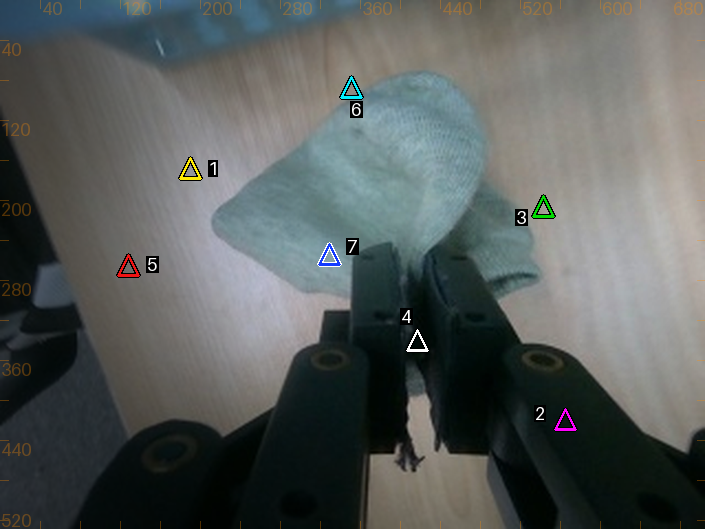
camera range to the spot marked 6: 171 mm.
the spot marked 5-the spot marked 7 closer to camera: The spot marked 7.
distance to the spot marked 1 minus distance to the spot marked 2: 117 mm.
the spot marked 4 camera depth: 99 mm.
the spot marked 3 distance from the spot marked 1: 131 mm.
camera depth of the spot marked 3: 176 mm.
